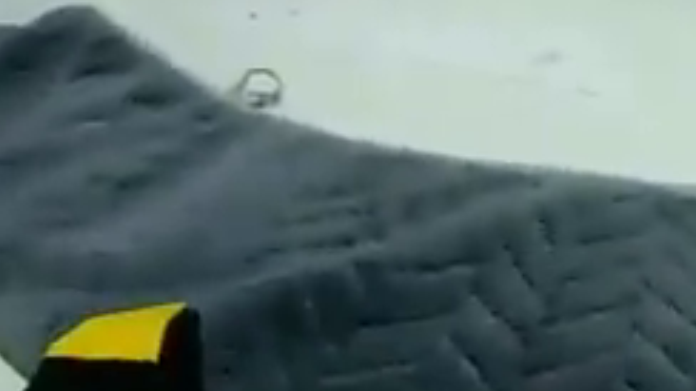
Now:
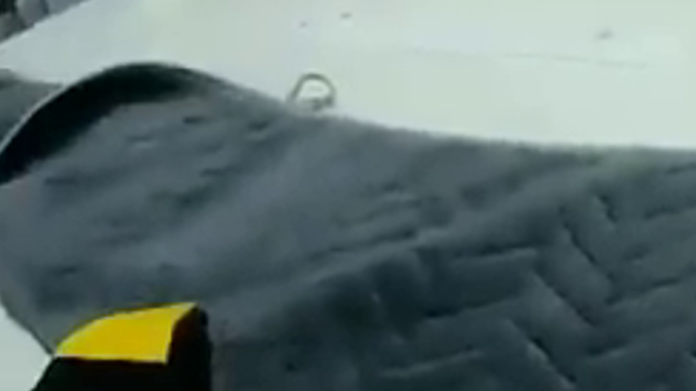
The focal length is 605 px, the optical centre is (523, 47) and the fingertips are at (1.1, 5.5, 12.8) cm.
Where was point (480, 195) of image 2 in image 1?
[421, 208]
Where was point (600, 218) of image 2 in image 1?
[539, 240]
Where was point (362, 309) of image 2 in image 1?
[296, 314]
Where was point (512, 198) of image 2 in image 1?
[453, 214]
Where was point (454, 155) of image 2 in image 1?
[398, 166]
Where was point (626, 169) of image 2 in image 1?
[567, 193]
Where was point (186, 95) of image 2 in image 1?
[132, 78]
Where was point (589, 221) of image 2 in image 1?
[528, 243]
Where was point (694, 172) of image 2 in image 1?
[635, 202]
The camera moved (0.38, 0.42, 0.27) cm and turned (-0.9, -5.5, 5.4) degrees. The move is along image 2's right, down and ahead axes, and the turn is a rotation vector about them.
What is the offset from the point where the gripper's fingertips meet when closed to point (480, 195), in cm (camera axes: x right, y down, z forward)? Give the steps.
Match in image 1: (421, 208)
Lens distortion: too large to triangulate
Estimated depth ~ 20.5 cm
Right of the camera = (x - centre x) * depth / focal length = (480 - 523) * 20.5 / 605 = -1.5 cm
Down from the camera = (y - centre y) * depth / focal length = (195 - 47) * 20.5 / 605 = 5.0 cm
Offset = (right, down, depth) - fingertips = (-1.5, 5.0, 20.5) - (1.1, 5.5, 12.8) = (-2.6, -0.5, 7.7) cm
Between the fingers? no
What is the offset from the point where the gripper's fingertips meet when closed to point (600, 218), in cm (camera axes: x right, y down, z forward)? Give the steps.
Match in image 1: (539, 240)
Lens distortion: too large to triangulate
Estimated depth ~ 18.9 cm
Right of the camera ~ 2.5 cm
Down from the camera ~ 5.5 cm
Offset = (right, down, depth) - fingertips = (2.5, 5.5, 18.9) - (1.1, 5.5, 12.8) = (1.4, 0.0, 6.1) cm
Between the fingers? no
